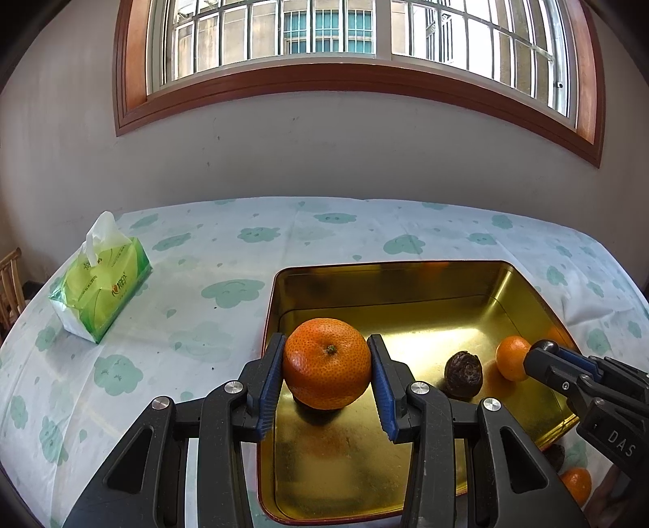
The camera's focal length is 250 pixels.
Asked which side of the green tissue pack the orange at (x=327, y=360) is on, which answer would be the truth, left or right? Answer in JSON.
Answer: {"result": "right"}
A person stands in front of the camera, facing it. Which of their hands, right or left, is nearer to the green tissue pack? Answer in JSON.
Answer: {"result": "right"}
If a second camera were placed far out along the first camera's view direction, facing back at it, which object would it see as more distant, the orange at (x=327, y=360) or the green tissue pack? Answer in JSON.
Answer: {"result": "the orange"}
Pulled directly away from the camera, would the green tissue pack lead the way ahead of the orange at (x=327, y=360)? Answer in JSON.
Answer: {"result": "yes"}
